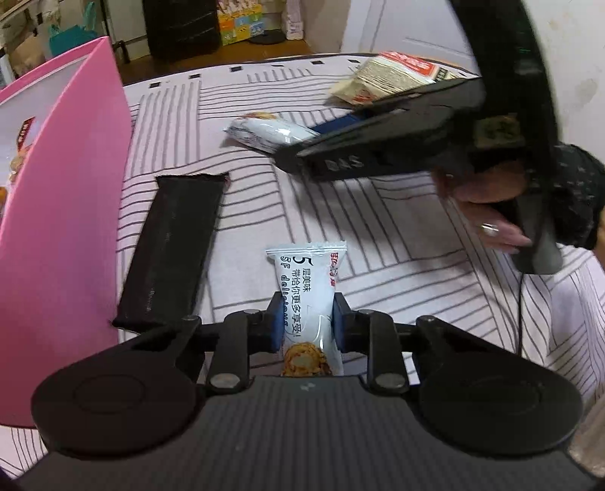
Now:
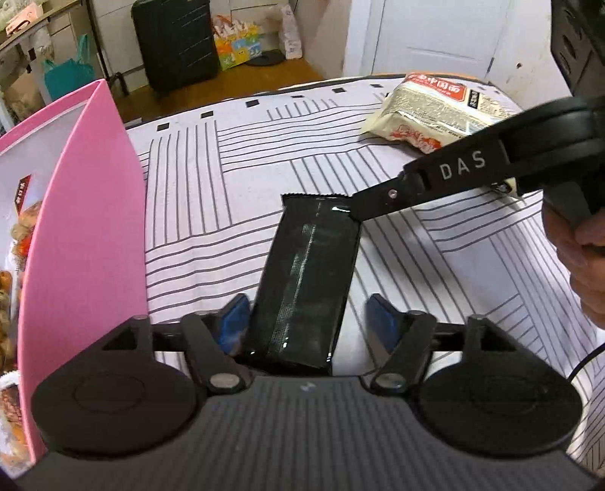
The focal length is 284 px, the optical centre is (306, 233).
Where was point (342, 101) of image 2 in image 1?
[317, 71]
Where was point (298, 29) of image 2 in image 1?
[301, 11]
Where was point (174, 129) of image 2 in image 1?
[163, 87]
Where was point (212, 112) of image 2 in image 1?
[199, 75]
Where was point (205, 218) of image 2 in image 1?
[177, 155]
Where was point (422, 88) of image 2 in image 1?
[390, 61]
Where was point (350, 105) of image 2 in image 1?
[324, 75]
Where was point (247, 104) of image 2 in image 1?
[231, 69]
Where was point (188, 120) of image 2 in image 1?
[177, 80]
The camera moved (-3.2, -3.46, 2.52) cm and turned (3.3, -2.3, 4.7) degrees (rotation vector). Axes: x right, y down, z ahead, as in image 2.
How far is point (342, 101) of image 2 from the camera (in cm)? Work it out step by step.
Match in image 1: (317, 71)
Lens distortion: too large to triangulate
Estimated depth ≈ 30.9 cm
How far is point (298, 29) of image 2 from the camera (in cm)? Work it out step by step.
Match in image 1: (301, 11)
Lens distortion: too large to triangulate
Estimated depth ≈ 128.2 cm
